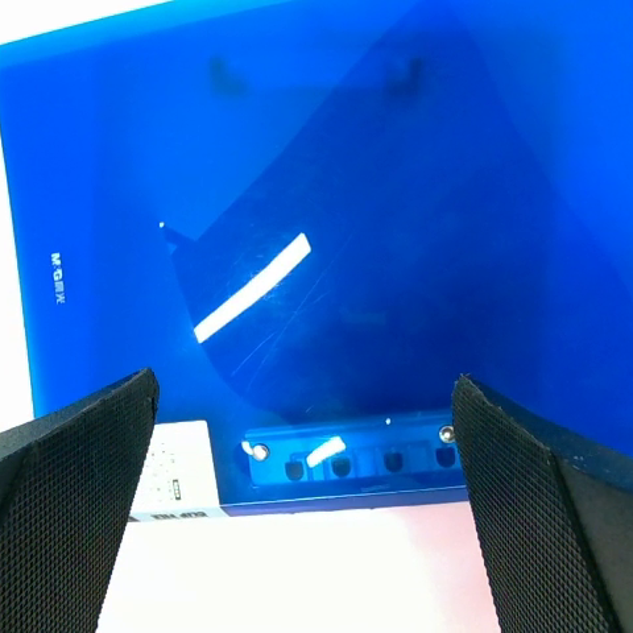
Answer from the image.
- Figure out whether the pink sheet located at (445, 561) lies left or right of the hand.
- right
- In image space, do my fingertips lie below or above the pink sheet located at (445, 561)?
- The fingertips appear above the pink sheet located at (445, 561) in the image.
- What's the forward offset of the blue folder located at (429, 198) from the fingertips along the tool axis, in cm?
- Looks like 10.7 cm.
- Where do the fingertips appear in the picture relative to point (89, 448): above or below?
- In the picture, the fingertips are above point (89, 448).
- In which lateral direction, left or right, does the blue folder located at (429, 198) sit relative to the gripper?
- The answer is right.
